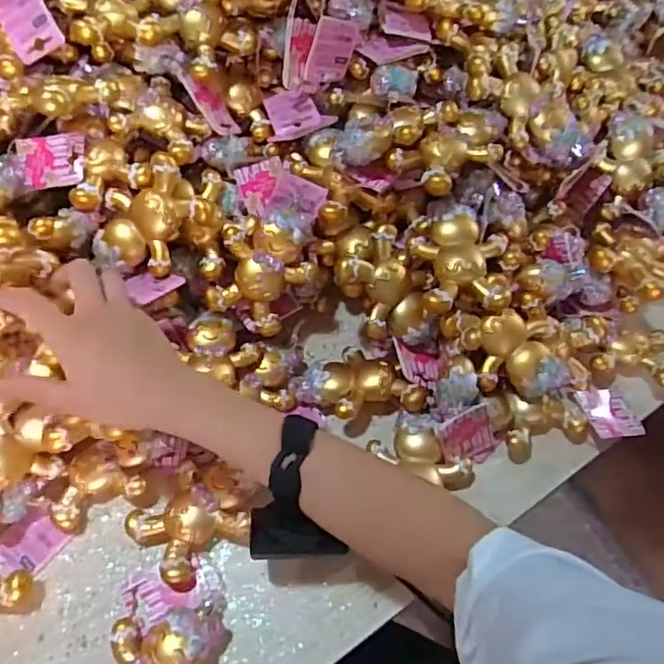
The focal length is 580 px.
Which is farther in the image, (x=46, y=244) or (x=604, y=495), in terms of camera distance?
(x=604, y=495)

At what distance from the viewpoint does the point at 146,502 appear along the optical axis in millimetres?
493

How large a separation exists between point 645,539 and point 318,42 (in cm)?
102.0

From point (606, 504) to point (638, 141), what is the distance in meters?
0.798

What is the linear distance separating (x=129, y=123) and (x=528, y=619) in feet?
1.573

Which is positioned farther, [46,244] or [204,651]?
[46,244]

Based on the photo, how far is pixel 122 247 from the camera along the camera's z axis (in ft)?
1.633

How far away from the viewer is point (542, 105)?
535mm

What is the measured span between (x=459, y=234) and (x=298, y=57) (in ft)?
0.747

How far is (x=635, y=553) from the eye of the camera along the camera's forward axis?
3.629ft

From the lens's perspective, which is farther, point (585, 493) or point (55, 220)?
point (585, 493)

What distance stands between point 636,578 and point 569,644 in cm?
106.0

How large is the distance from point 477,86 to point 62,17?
0.383 m

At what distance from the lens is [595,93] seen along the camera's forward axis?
607mm

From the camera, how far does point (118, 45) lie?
1.733 ft

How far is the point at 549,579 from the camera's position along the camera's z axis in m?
0.311

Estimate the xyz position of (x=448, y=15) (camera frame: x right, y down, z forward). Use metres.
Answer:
(0.111, -0.302, 0.548)

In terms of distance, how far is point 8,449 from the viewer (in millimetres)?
437

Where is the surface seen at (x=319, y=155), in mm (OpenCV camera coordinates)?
(-12, -170, 554)

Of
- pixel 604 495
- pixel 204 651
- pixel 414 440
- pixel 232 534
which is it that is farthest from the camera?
pixel 604 495

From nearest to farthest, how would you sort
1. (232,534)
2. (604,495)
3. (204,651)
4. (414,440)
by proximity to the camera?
(204,651), (232,534), (414,440), (604,495)

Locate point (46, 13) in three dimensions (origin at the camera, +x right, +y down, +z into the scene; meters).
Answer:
(-0.255, -0.284, 0.513)

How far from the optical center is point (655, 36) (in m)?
0.809
